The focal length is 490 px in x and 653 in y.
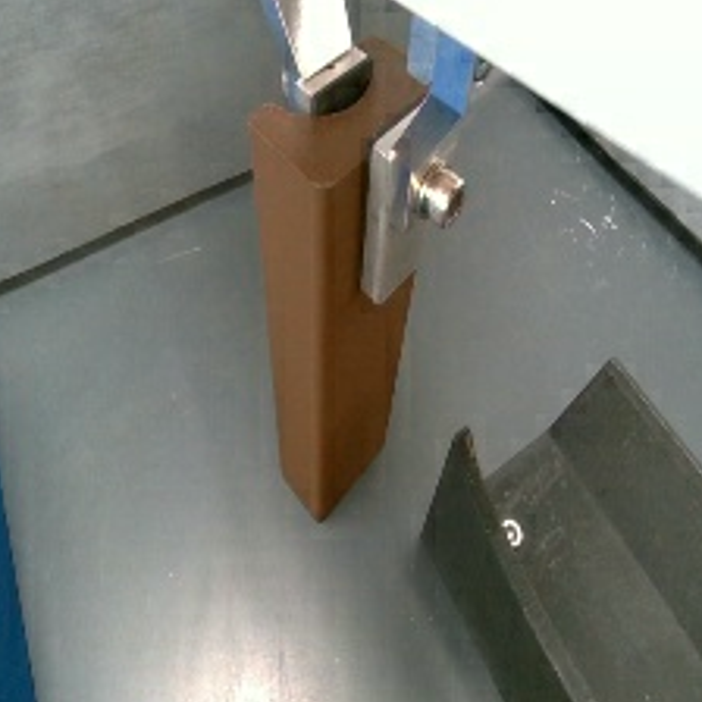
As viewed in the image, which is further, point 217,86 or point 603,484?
point 217,86

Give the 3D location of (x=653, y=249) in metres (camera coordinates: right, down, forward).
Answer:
(0.191, -0.048, 0.317)

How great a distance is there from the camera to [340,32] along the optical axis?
0.127 metres

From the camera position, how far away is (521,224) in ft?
1.060

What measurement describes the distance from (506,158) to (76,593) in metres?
0.327

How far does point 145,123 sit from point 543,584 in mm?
294

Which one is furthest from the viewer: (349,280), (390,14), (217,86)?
(390,14)

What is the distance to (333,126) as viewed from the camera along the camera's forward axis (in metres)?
0.126

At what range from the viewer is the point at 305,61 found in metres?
0.124

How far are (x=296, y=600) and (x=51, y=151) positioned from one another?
241 mm

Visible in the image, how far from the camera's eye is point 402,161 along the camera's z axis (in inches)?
4.56

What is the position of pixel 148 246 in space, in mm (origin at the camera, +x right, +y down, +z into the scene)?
(-128, -50, 304)

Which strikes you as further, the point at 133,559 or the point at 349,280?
the point at 133,559

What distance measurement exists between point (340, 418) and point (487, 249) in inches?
6.44

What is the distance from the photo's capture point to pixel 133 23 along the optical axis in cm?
28.8

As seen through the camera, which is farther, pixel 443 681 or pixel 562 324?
pixel 562 324

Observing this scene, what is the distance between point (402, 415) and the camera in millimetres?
259

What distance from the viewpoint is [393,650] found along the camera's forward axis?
0.689 ft

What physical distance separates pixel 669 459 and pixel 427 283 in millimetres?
138

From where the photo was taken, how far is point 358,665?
0.678 feet

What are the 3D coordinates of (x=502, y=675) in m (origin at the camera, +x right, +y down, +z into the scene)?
(0.060, 0.096, 0.196)

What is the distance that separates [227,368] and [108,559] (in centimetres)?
9.1

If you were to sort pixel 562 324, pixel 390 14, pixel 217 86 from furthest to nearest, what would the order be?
1. pixel 390 14
2. pixel 217 86
3. pixel 562 324
